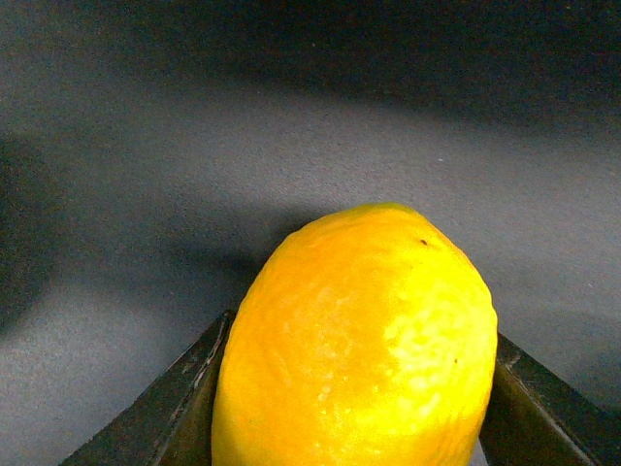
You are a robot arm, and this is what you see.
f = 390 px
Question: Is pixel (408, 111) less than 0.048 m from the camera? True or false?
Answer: false

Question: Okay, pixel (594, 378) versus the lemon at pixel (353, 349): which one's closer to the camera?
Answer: lemon at pixel (353, 349)

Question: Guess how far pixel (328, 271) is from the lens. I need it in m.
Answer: 0.067

